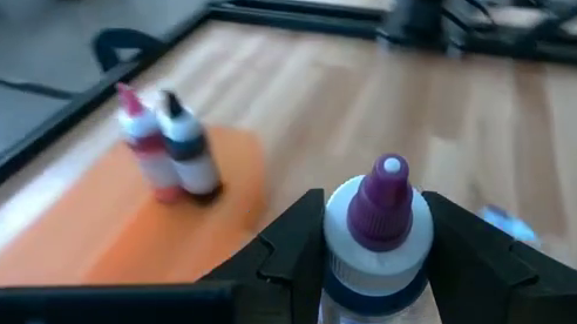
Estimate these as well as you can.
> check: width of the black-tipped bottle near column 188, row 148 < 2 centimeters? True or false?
false
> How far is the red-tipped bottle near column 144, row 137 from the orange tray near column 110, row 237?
10.2 centimeters
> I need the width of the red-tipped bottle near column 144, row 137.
2.7 centimeters
